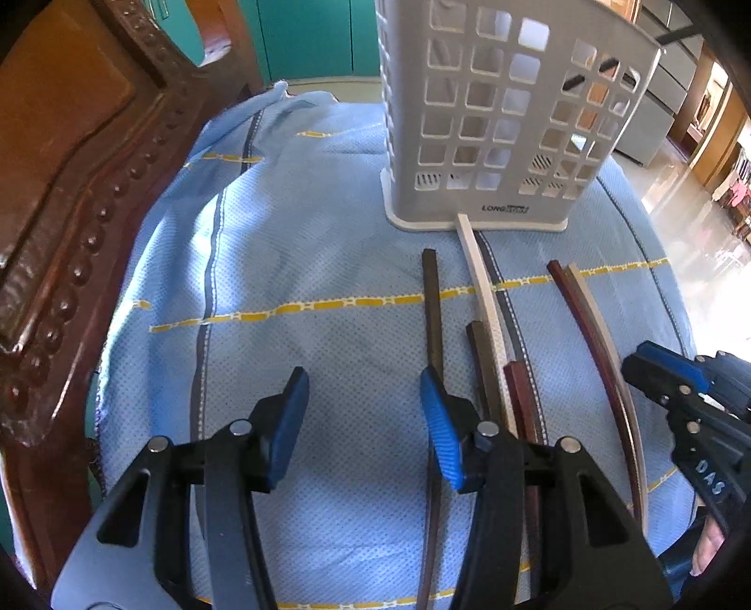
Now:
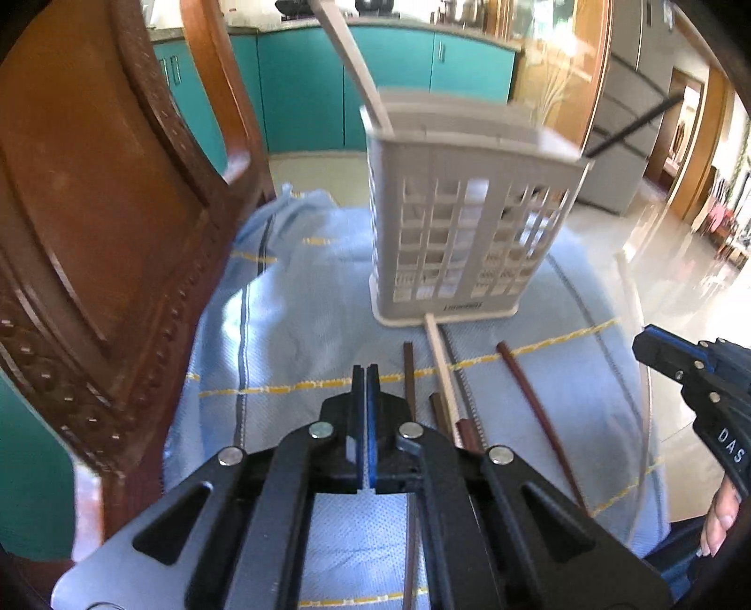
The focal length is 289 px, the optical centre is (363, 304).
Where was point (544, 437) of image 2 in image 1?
[603, 392]
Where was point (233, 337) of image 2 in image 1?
[202, 250]
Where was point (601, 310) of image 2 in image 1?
[653, 245]
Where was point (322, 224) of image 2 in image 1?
[322, 118]
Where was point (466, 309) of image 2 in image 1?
[510, 213]
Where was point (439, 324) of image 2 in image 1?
[475, 230]
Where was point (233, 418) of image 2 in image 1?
[193, 359]
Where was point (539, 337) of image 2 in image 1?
[593, 262]
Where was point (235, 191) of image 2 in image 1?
[207, 75]
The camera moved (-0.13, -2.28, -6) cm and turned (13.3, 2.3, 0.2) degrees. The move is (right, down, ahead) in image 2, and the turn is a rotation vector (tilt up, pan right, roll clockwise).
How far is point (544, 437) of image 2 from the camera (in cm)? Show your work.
Same point in image 1: (603, 392)
Lens distortion: too large to triangulate
Depth by eye: about 16.9 cm
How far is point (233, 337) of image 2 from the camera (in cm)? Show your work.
Same point in image 1: (202, 250)
Lens distortion: too large to triangulate
Depth by eye: about 21.8 cm
